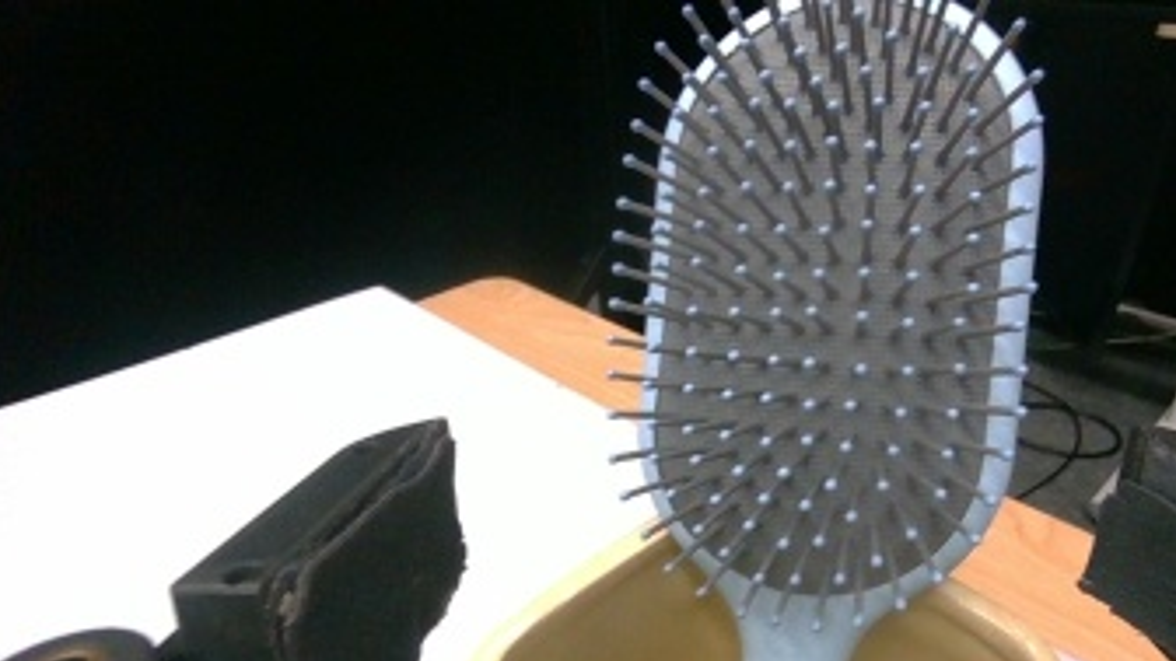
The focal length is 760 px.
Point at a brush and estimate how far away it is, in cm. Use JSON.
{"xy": [841, 215], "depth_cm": 12.0}
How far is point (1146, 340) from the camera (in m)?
1.765
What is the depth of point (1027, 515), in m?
0.356
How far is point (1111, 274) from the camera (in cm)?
139.7
